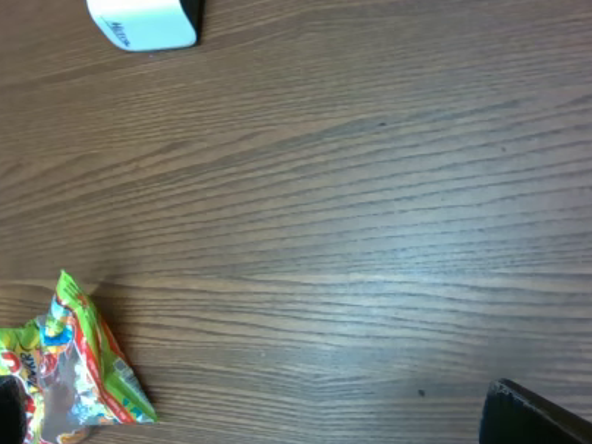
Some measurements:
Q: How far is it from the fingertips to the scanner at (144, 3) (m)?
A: about 0.376 m
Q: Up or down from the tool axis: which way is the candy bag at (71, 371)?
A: down
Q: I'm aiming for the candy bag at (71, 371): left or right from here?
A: left
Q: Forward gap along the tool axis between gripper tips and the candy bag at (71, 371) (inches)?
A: about 8.5 in
